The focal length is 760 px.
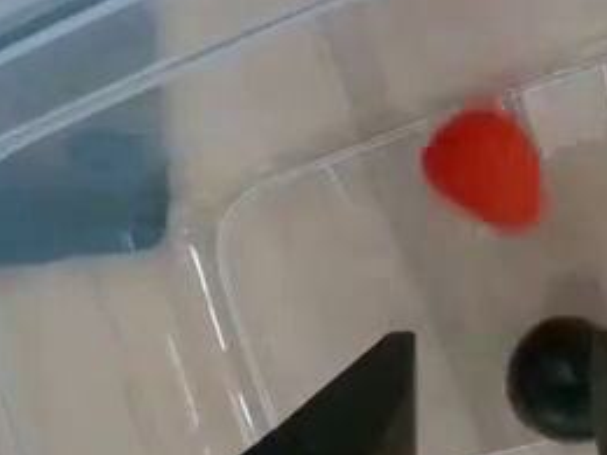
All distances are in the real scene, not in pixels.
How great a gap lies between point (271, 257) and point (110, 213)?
38 mm

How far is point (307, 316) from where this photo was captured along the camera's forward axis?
18.6 centimetres

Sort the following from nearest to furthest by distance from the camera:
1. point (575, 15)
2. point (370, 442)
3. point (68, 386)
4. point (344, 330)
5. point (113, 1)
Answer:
point (370, 442), point (113, 1), point (575, 15), point (344, 330), point (68, 386)

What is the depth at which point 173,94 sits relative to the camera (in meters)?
0.193

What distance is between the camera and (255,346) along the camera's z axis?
7.55 inches

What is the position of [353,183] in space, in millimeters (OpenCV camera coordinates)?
(12, -10, 179)

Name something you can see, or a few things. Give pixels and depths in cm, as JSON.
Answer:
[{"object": "container", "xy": [379, 211], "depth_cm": 17.7}]

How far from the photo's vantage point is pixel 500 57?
0.167 meters

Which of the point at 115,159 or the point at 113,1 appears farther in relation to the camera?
the point at 115,159

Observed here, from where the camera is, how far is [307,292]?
18.5 cm

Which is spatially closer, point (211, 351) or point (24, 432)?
point (211, 351)

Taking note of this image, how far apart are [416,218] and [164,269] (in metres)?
0.065

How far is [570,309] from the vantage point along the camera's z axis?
6.39 inches

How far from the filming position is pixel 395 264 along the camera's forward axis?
17.7 centimetres

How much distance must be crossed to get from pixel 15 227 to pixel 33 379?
77mm

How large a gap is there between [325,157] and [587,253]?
2.54 inches

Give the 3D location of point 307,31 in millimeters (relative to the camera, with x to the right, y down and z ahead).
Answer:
(2, -46, 182)

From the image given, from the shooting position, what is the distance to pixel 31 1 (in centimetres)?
10.3
